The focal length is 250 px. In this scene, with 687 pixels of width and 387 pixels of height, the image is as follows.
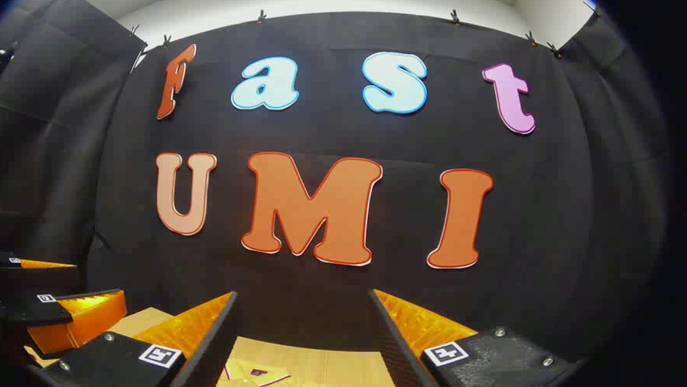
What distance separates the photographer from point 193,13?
71.4cm

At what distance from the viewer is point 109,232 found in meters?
0.517

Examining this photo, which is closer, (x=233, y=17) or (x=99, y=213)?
(x=99, y=213)

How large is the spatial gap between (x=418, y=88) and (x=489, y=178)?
1.143ft

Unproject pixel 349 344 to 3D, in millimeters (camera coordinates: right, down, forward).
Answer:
(42, 524, 634)

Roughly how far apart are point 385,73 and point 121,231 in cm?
100.3

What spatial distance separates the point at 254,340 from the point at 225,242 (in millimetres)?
384

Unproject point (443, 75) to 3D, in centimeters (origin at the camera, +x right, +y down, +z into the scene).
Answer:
(32.7, -40.1, 64.1)

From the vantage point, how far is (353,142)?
0.626 metres

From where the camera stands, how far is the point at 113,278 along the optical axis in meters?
0.514

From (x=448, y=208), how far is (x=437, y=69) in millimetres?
474

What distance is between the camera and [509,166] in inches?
24.15

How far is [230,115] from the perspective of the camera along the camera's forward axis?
646mm

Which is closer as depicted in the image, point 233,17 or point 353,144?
point 353,144

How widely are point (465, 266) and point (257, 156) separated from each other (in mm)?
670

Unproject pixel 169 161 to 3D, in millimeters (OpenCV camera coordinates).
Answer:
(-538, -111, 627)

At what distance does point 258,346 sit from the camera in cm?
58.7

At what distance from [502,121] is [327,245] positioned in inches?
26.34

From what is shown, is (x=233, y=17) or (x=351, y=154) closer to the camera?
(x=351, y=154)

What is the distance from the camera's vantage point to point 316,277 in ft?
2.048

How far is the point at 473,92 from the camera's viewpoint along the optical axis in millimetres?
634
